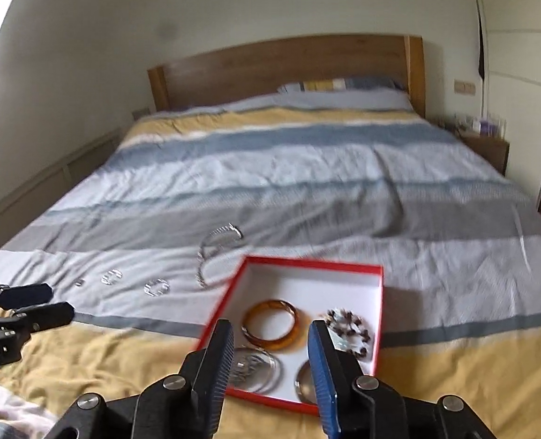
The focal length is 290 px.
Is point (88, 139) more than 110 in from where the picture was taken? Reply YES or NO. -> NO
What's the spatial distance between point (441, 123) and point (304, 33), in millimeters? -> 1069
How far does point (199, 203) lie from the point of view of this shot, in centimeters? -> 71.3
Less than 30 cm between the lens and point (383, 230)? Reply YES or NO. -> NO
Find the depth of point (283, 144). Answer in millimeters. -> 1051
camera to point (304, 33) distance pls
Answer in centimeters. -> 158.0
